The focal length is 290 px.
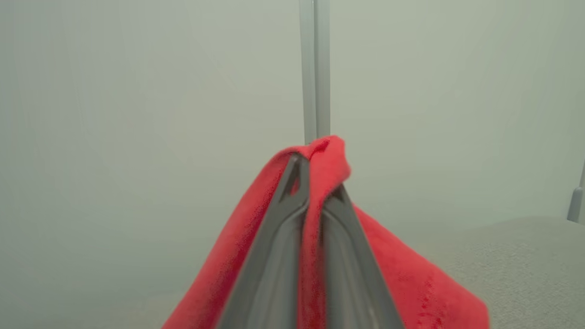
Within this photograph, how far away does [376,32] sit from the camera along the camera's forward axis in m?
0.517

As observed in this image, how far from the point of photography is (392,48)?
0.535m

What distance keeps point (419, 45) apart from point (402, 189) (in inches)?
12.00

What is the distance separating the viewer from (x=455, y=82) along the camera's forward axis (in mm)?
589

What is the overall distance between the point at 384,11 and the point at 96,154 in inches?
21.82

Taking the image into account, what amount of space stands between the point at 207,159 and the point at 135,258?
229mm

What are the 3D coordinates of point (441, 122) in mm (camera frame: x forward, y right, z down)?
(615, 321, -91)

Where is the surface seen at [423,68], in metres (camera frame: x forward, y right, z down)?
(0.563, 0.262, -0.192)

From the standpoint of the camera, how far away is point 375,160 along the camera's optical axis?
610 millimetres

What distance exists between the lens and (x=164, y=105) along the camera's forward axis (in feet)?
1.563

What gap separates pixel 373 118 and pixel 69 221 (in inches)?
22.65

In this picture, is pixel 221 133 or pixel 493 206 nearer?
pixel 221 133

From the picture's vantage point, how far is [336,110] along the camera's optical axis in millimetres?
555

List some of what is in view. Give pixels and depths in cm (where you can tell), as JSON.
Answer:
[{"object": "garment", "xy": [427, 307]}, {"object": "post", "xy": [314, 37], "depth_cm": 49.7}, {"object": "pale wall", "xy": [98, 86], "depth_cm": 44.5}]

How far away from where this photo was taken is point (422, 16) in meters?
0.525

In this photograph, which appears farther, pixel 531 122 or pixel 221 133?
pixel 531 122

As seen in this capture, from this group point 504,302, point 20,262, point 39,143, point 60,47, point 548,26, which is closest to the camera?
point 504,302

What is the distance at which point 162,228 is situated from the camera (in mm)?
543
